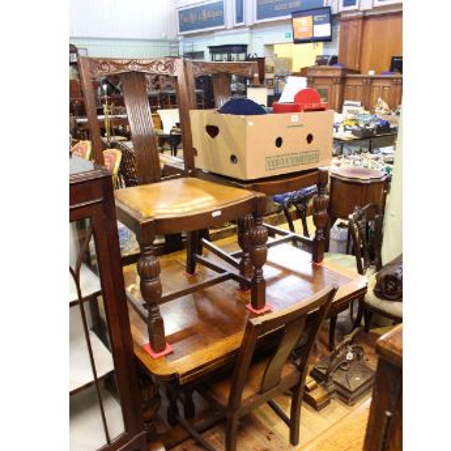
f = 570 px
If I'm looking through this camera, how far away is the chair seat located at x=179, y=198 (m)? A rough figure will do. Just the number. 2.0
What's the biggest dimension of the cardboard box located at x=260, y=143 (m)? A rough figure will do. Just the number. 0.5
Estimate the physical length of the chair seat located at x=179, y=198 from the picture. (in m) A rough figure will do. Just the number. 0.5
